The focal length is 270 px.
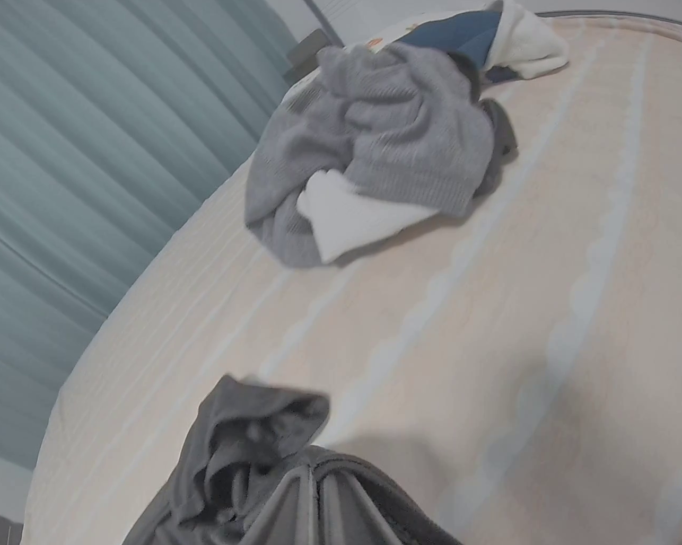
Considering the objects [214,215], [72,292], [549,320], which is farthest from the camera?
[72,292]

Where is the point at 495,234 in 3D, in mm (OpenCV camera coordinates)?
(95, -26, 161)

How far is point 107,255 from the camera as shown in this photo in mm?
1070

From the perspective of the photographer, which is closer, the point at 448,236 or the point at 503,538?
the point at 503,538

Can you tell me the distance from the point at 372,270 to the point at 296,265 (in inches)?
3.23

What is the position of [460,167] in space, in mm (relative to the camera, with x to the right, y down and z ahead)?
(72, -64, 159)

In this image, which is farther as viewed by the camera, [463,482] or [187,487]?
[187,487]

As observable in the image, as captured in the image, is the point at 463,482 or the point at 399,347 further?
the point at 399,347

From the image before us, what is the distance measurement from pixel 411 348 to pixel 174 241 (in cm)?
94.0

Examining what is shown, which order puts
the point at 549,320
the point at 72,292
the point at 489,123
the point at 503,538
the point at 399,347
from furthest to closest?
1. the point at 72,292
2. the point at 489,123
3. the point at 399,347
4. the point at 549,320
5. the point at 503,538

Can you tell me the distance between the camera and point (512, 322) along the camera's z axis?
4.73 inches

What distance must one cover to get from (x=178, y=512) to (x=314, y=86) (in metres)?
0.375

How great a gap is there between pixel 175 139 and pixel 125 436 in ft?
4.245

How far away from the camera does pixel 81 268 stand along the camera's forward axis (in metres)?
1.008

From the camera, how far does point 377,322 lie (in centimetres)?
16.3

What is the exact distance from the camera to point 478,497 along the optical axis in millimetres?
77

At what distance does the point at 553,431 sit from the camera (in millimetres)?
80

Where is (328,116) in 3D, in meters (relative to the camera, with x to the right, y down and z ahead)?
(-0.009, -0.145, 0.245)

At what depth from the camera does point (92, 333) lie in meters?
1.101

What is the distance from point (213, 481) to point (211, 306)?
9.17 inches

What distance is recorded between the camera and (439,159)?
0.518ft

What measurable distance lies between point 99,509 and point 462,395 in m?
0.397

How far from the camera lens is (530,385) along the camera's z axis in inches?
3.81
